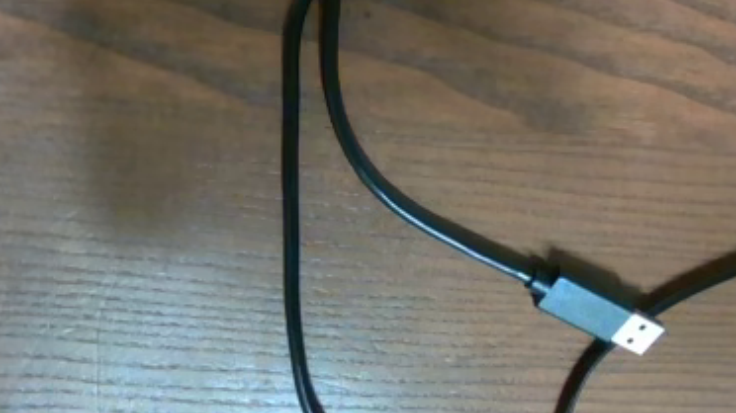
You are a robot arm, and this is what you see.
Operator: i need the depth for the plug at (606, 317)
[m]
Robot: 0.195 m
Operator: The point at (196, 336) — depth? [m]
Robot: 0.182 m
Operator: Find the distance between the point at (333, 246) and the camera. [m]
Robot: 0.186 m
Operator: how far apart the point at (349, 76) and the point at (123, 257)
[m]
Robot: 0.080 m
